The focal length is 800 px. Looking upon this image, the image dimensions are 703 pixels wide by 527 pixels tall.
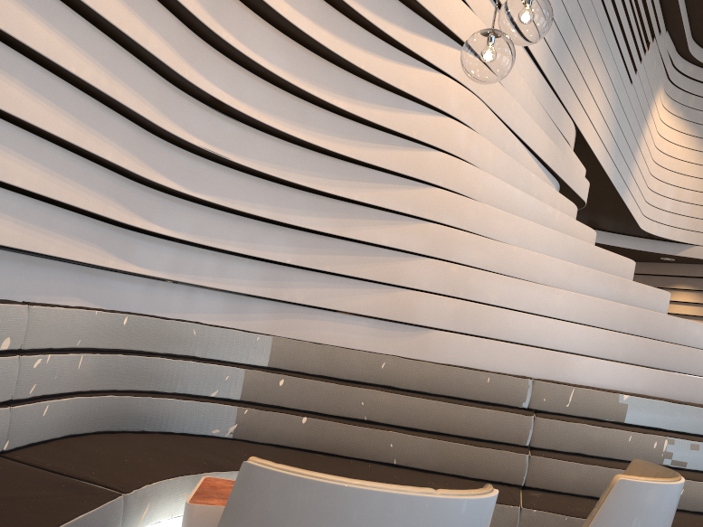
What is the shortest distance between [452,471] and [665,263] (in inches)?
366

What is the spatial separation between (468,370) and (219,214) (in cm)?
156

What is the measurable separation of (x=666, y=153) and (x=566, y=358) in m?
7.39

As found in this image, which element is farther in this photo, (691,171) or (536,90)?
(691,171)

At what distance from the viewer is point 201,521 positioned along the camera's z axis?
2529 millimetres

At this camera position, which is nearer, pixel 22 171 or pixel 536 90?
pixel 22 171

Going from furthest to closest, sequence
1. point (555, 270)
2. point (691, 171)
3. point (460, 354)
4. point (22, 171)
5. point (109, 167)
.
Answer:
point (691, 171) → point (555, 270) → point (460, 354) → point (109, 167) → point (22, 171)

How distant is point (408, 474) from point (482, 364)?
828mm

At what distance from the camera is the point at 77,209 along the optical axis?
2851mm

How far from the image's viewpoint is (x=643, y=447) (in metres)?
4.29

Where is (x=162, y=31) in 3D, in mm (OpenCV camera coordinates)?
(-639, -782, 2716)

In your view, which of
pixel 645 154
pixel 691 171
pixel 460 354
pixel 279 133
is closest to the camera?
pixel 279 133

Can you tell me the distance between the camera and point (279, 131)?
3.54 meters

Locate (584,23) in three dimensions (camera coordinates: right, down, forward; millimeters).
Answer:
(1752, -1805, 6264)

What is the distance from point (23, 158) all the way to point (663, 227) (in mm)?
10092

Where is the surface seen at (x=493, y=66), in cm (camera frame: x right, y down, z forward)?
(43, -60, 252)

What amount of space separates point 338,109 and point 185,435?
1680 millimetres

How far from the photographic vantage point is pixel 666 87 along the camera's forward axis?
35.3 feet

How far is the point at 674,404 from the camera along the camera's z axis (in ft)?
15.1

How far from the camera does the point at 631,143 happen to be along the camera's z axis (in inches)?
354

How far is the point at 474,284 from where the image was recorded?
14.1ft

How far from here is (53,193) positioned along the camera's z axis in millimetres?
2551

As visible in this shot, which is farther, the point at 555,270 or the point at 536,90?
the point at 536,90
